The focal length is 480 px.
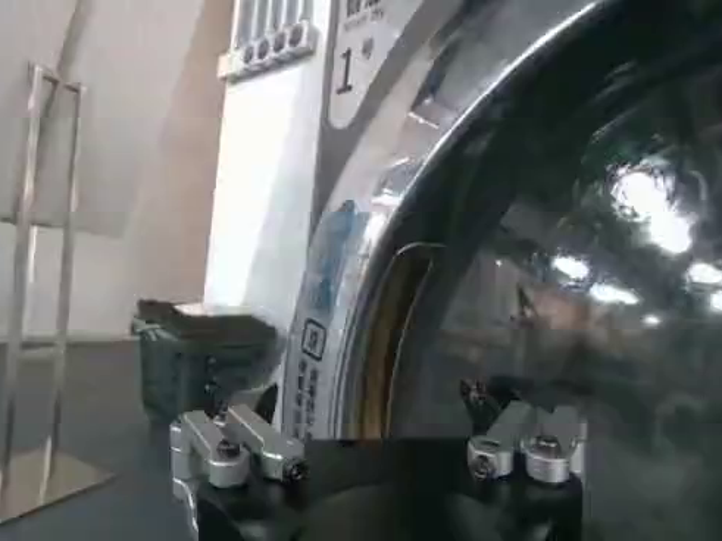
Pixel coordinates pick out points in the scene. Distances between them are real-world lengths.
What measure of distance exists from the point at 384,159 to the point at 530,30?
3.41 inches

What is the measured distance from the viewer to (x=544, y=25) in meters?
0.202

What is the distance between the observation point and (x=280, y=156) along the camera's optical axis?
1.750 meters

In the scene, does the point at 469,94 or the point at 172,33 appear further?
the point at 172,33

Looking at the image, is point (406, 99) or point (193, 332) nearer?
point (406, 99)

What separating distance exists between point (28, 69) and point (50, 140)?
16.9 cm

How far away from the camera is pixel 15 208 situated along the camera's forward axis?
1.173 metres

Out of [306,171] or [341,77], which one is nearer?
[341,77]

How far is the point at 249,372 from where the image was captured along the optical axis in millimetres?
1552

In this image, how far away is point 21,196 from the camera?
44.46 inches

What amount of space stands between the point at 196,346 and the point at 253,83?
106.8 cm

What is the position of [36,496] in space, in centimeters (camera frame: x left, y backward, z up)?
(78.3, -111.4, -54.3)

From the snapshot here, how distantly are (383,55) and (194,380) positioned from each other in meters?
1.303

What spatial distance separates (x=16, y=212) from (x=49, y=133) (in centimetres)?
21.8

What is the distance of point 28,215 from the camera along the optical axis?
1139 millimetres

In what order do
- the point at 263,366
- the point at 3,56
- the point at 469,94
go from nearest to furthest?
the point at 469,94, the point at 3,56, the point at 263,366

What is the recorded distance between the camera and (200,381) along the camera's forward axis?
1426 millimetres

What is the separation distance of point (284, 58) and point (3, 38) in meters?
0.877

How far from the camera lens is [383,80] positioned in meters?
0.306

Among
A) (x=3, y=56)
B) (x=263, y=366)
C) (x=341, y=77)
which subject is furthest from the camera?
(x=263, y=366)

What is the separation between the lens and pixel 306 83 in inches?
65.75

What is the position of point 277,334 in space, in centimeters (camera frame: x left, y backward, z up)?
(28.8, -163.9, -22.0)

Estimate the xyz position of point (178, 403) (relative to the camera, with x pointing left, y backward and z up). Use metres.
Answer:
(0.549, -1.418, -0.400)
